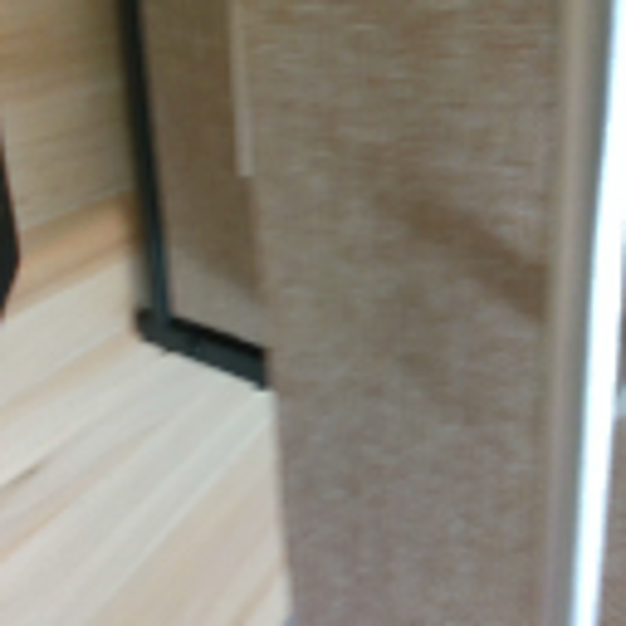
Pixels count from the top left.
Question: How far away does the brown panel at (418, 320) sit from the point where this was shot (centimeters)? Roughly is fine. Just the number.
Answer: 16

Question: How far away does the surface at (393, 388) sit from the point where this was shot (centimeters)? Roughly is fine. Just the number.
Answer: 17

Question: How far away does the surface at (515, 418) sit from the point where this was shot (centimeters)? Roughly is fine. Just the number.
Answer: 15

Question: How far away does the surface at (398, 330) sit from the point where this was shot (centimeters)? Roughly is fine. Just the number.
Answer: 17

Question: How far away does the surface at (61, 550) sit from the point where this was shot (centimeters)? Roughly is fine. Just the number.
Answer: 43

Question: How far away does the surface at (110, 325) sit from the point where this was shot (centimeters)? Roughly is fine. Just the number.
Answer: 45

